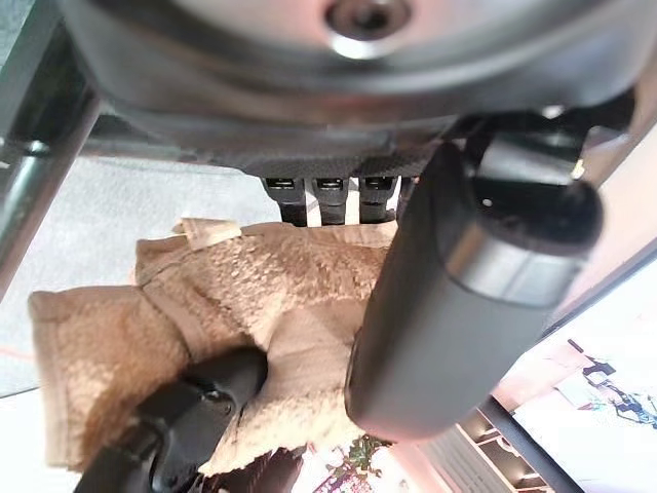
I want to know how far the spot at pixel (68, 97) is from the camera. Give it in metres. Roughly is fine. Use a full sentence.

Looking through the camera, the spot at pixel (68, 97) is about 0.18 m away.

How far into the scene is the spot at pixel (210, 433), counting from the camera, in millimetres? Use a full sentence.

The estimated depth of the spot at pixel (210, 433) from the camera is 110 mm.

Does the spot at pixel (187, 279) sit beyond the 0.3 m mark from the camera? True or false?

false

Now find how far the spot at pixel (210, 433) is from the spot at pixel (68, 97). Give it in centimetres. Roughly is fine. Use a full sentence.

The Euclidean distance from the spot at pixel (68, 97) to the spot at pixel (210, 433) measures 21 cm.

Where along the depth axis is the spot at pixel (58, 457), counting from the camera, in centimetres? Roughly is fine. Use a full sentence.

From where the picture was taken, the spot at pixel (58, 457) is about 10 cm away.

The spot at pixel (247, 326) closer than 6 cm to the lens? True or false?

false

